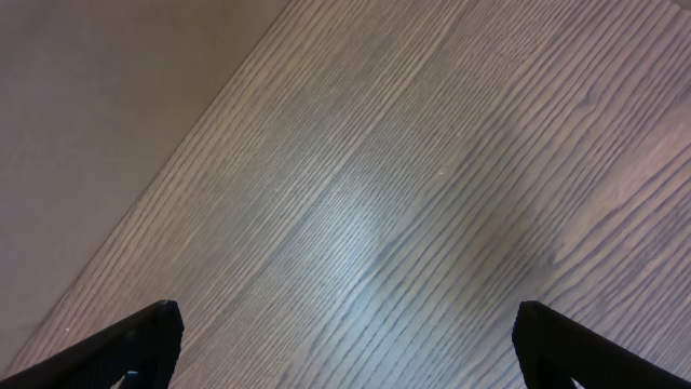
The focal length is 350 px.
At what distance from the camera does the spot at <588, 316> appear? 300 millimetres
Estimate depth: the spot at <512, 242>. 319 millimetres
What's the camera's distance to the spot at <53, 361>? 62 millimetres
